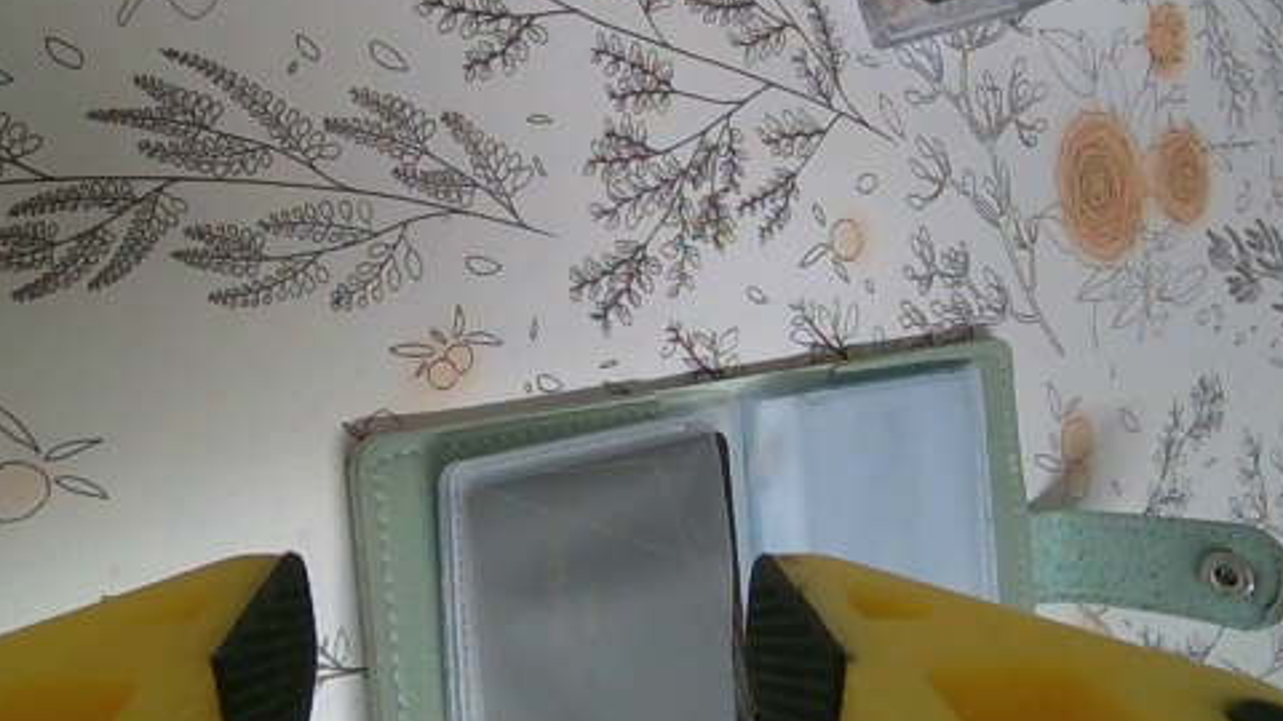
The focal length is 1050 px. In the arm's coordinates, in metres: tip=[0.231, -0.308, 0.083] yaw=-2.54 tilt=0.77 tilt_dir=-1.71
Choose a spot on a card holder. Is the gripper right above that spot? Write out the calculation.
Card holder: pixel (853, 460)
Where the gripper would land: (273, 492)
Error right in the picture: about 0.111 m
Error up in the picture: about -0.004 m
Picture right, in the arm's axes = (cos(yaw), sin(yaw)) = (cos(-2.54), sin(-2.54)) = (-0.824, -0.566)
Picture up, in the arm's axes = (-sin(yaw), cos(yaw)) = (0.566, -0.824)
Move = error right * picture right + error up * picture up = 0.111 * (-0.824, -0.566) + (-0.004) * (0.566, -0.824) = (-0.094, -0.060) m
New position = tip + move = (0.231, -0.308) + (-0.094, -0.060) = (0.137, -0.368) m
Length of the move = sqrt((-0.094)^2 + (-0.060)^2) = 0.112 m
Lined up (within 0.02 m)? 0.112 >= 0.02, so no
